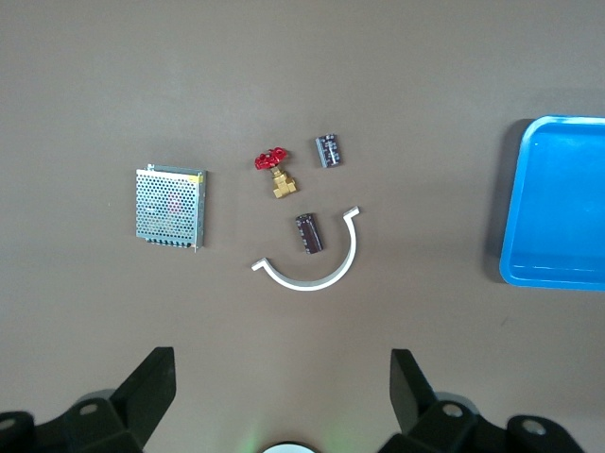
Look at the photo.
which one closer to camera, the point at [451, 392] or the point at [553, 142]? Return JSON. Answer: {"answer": "point at [553, 142]"}
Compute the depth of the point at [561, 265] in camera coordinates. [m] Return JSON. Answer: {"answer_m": 0.601}
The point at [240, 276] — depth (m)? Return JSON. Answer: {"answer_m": 0.637}
